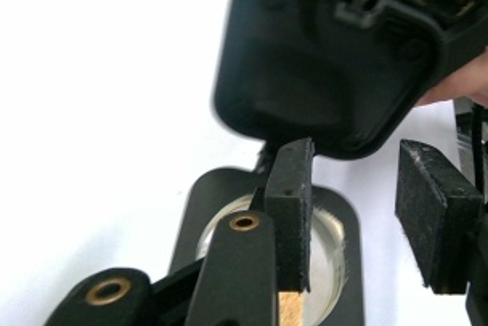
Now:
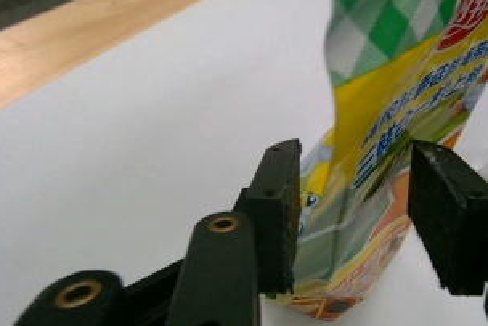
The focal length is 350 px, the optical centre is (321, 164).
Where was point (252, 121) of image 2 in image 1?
out of view
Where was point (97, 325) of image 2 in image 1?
on the gripper
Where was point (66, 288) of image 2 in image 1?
on the gripper
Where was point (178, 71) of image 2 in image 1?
out of view
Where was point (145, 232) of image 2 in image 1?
out of view
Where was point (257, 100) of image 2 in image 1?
out of view
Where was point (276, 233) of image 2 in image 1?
on the gripper
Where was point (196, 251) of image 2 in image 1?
on the gripper
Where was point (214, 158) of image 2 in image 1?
out of view
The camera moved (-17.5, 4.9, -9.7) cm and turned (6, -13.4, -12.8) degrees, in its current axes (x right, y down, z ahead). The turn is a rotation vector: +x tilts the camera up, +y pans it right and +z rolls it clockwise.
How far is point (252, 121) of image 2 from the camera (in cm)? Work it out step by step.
Same point in image 1: out of view, so can't triangulate
Estimated depth ≈ 26.7 cm
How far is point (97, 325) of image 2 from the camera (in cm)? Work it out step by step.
Same point in image 1: it moves with the camera, so can't triangulate
Estimated depth ≈ 5.1 cm
